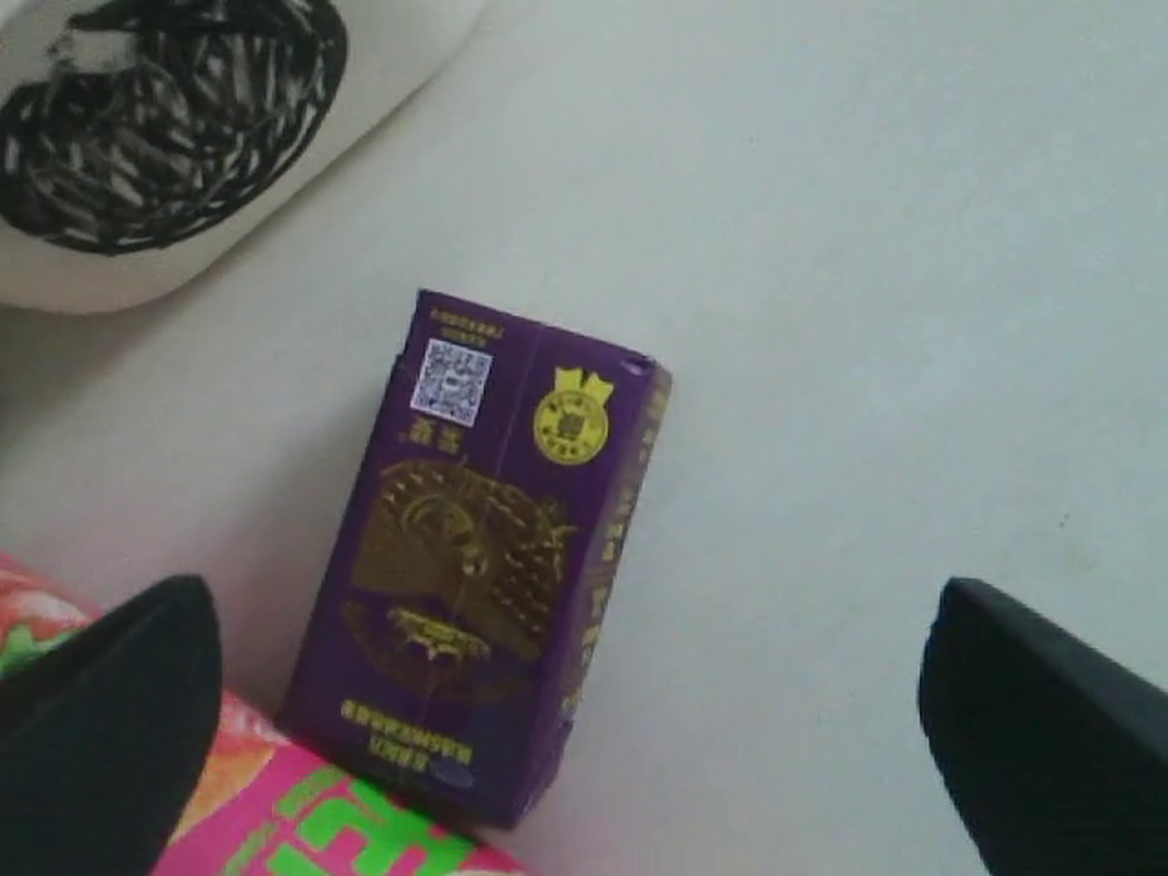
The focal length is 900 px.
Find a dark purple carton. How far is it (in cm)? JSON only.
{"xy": [482, 555], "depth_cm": 15.9}
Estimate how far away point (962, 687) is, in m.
0.09
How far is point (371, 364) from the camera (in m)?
0.21
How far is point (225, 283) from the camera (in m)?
0.22
